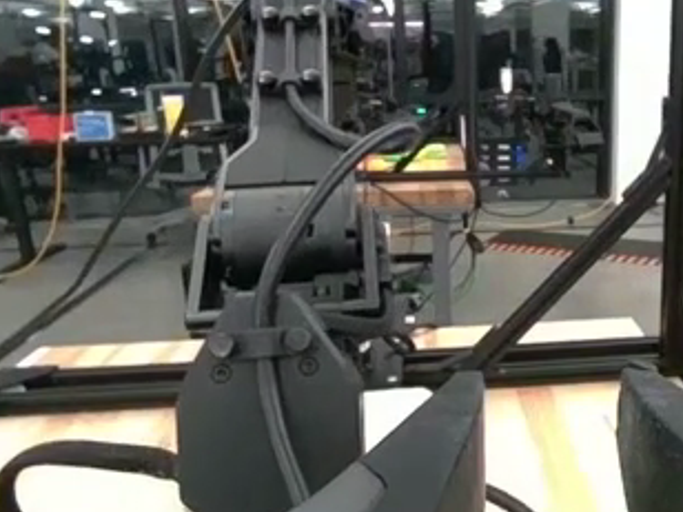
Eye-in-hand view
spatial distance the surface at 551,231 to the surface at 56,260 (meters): 3.12
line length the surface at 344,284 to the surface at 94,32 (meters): 5.20
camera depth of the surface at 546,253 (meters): 3.98
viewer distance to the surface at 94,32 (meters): 5.05
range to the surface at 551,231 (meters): 4.35
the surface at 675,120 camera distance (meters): 0.69
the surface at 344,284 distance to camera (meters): 0.31
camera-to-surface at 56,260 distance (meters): 4.93
